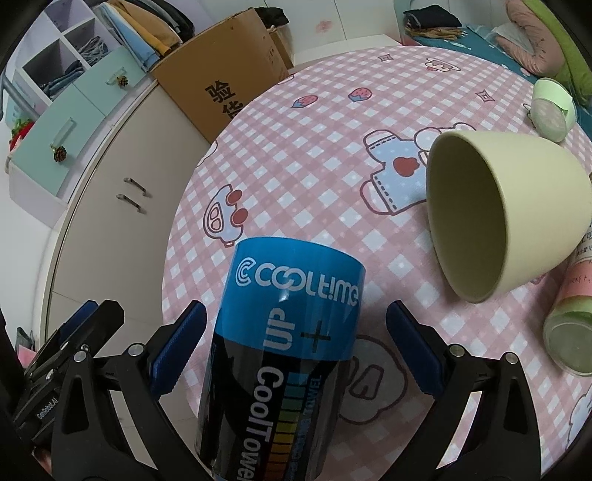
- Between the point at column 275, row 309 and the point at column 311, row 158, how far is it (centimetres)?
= 14.9
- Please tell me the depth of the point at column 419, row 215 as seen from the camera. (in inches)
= 5.2
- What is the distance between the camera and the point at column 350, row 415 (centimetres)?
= 9.7
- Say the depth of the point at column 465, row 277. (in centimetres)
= 9.0
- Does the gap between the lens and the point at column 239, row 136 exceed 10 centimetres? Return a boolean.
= True
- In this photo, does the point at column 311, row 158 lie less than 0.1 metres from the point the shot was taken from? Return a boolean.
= False
